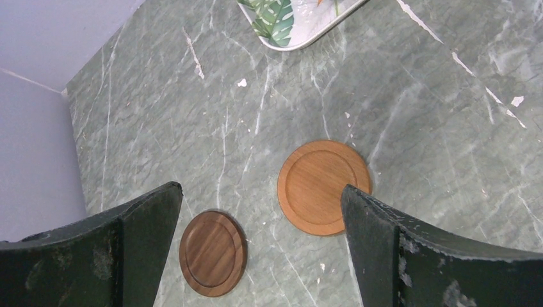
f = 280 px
The dark walnut coaster at pixel (214,244) lies roughly 181 mm from the fingertips.
